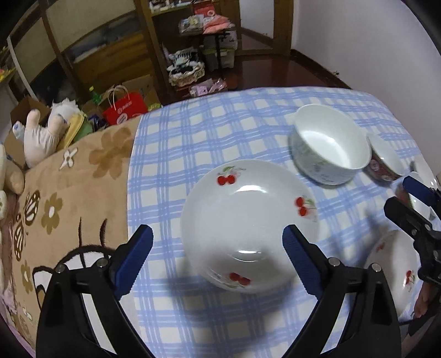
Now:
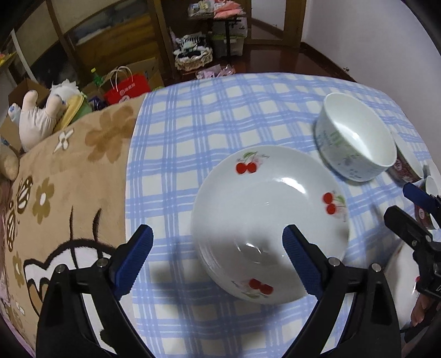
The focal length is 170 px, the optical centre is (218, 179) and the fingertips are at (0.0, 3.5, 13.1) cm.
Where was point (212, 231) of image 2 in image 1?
[197, 235]
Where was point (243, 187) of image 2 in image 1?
[224, 197]
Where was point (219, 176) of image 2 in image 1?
[203, 188]
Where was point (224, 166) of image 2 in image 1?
[206, 180]
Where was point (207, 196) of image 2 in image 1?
[193, 205]
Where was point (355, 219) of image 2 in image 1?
[329, 220]
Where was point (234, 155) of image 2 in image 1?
[215, 169]
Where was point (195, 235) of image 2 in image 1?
[184, 238]
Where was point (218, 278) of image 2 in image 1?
[205, 273]
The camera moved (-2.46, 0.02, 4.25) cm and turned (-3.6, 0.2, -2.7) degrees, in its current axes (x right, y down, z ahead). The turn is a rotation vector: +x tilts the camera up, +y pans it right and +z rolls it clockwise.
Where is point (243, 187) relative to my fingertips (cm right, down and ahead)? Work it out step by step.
Same point in image 1: (224, 197)
Lens distortion: small
Corrected for the turn = (224, 197) rotated by (3.6, -0.2, 2.7) degrees = (223, 187)
Parallax in x = 223 - 243 = -20 px
Pixels from centre = 223 - 218 = 5 px
Depth = (focal length * move right - pixels from centre * move ahead) / parallax = (170 * (-2.46) - 5 * 4.25) / (-20) = (-418.2 - 21.25) / (-20) = -439.45 / (-20) = 22.0 cm
Right of the camera = (x - centre x) * depth / focal length = (243 - 218) * 22.0 / 170 = 3.2 cm
Down from the camera = (y - centre y) * depth / focal length = (187 - 179) * 22.0 / 170 = 1.0 cm
Offset = (right, down, depth) - fingertips = (3.2, 1.0, 22.0) - (0.0, 3.5, 13.1) = (3.2, -2.5, 8.9) cm
If I closed now, would that point be between the fingertips? no
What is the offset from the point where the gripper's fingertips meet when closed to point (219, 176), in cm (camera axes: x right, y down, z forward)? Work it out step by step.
Same point in image 1: (203, 188)
Lens distortion: small
Corrected for the turn = (203, 188) rotated by (3.6, -0.2, 2.7) degrees = (202, 177)
Parallax in x = 202 - 219 = -17 px
Pixels from centre = 202 - 218 = -16 px
Depth = (focal length * move right - pixels from centre * move ahead) / parallax = (170 * (-2.46) - (-16) * 4.25) / (-17) = (-418.2 - (-68)) / (-17) = -350.2 / (-17) = 20.6 cm
Right of the camera = (x - centre x) * depth / focal length = (219 - 218) * 20.6 / 170 = 0.1 cm
Down from the camera = (y - centre y) * depth / focal length = (176 - 179) * 20.6 / 170 = -0.4 cm
Offset = (right, down, depth) - fingertips = (0.1, -0.4, 20.6) - (0.0, 3.5, 13.1) = (0.1, -3.9, 7.5) cm
If I closed now, would that point be between the fingertips? no
